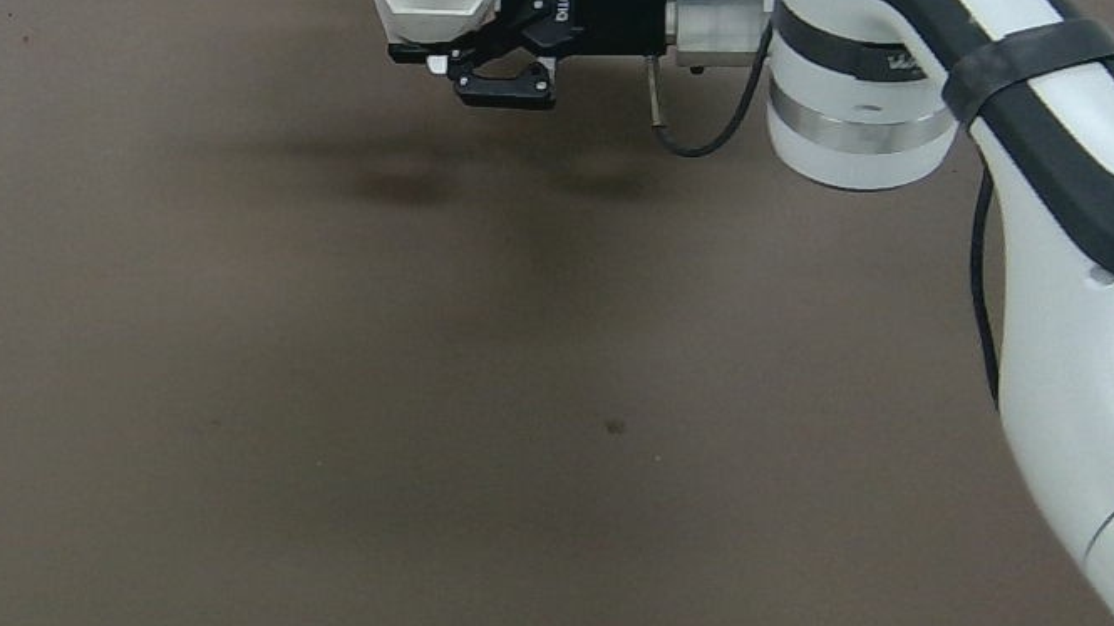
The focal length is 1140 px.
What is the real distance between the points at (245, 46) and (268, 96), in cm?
4.3
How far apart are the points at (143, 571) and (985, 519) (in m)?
0.62
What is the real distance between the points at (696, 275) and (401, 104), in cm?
25.4
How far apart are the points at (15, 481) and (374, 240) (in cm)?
31.6
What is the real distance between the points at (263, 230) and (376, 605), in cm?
28.3
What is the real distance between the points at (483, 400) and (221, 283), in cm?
21.1
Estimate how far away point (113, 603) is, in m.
0.82
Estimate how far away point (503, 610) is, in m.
0.82
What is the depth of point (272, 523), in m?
0.83
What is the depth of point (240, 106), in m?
0.85
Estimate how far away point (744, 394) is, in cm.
84.2
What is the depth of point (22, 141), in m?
0.85
